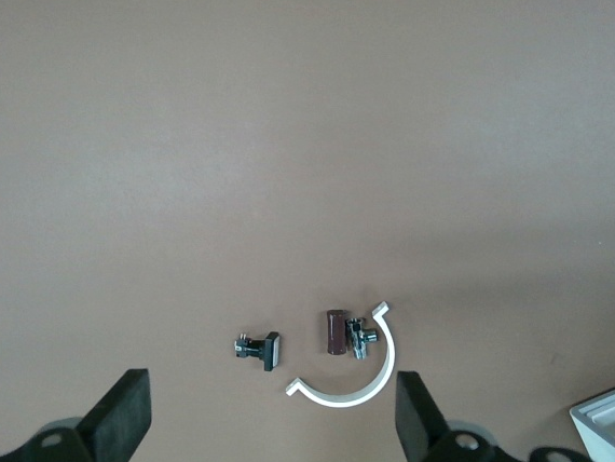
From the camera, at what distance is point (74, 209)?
620 mm

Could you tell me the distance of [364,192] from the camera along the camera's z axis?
61.3 cm

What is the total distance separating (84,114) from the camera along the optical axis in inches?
23.94

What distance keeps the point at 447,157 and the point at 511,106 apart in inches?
4.53

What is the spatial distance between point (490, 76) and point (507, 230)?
22.2 cm

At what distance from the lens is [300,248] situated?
62.1 cm

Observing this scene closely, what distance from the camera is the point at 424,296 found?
2.049ft

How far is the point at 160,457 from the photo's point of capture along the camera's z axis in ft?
2.13

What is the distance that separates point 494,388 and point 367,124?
441mm

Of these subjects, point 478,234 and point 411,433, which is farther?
point 478,234

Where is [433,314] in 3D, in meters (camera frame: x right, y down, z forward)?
(0.188, 0.125, 0.627)

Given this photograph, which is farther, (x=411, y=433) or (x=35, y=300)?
(x=35, y=300)

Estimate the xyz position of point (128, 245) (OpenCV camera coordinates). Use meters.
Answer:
(-0.270, 0.022, 0.624)

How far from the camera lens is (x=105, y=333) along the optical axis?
2.085 ft

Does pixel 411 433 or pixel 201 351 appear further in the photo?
pixel 201 351

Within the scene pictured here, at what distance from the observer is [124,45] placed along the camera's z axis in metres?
0.60

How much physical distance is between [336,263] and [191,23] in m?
0.41

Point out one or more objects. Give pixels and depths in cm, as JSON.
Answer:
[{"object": "white C-shaped clip", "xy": [354, 399], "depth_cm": 61.9}]
